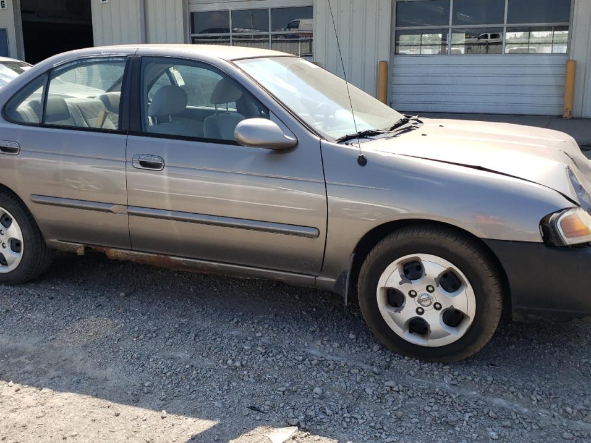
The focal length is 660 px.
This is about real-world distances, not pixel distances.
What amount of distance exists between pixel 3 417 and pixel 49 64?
243 centimetres

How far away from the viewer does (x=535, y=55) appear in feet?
41.9

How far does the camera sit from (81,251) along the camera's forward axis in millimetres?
4420

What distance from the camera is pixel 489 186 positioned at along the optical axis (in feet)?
10.7

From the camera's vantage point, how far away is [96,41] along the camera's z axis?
55.1 ft

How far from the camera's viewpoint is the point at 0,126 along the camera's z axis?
446 cm

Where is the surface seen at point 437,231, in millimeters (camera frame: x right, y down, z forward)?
(721, 50, 3350)

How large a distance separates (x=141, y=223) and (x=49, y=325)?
85cm

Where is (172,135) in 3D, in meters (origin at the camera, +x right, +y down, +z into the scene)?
(-0.75, -0.53, 3.98)

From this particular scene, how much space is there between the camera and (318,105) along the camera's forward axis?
4.00 meters

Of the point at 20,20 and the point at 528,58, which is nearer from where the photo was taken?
the point at 528,58

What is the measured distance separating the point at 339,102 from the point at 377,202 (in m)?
1.04

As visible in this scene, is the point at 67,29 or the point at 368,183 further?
the point at 67,29

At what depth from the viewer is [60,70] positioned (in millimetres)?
4423

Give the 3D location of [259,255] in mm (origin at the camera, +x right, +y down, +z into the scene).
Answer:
(-209, 195, 3794)

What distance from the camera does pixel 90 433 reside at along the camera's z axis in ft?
9.71

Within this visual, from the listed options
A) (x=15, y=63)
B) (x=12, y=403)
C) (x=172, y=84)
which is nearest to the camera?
(x=12, y=403)

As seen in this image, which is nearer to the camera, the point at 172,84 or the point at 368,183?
the point at 368,183

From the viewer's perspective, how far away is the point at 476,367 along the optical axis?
348 cm

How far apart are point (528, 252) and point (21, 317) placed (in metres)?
3.07

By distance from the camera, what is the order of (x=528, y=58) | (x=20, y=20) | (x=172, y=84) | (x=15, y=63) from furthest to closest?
(x=20, y=20), (x=528, y=58), (x=15, y=63), (x=172, y=84)

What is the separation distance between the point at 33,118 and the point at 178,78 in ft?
3.61

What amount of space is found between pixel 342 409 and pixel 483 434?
0.64 meters
